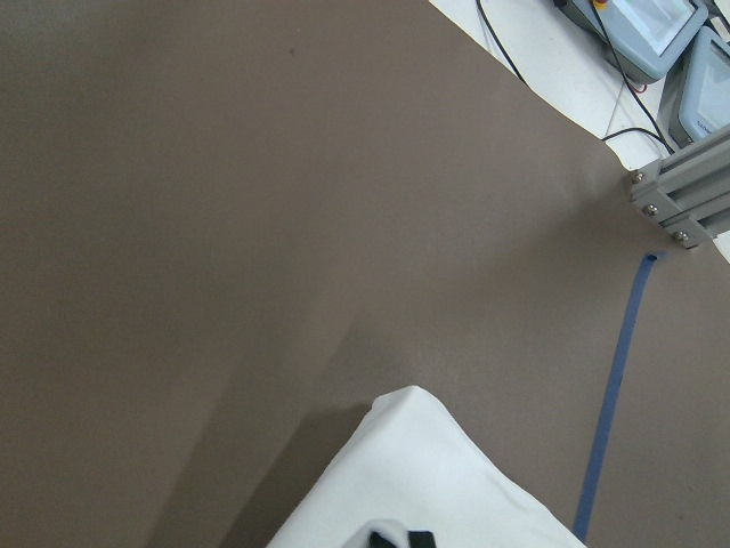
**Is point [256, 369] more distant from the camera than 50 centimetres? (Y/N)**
N

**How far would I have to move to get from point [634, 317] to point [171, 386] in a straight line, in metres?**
0.292 metres

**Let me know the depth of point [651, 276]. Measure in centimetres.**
37.4 centimetres

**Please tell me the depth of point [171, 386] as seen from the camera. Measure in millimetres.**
218 millimetres

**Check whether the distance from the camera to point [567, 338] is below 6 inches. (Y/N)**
N

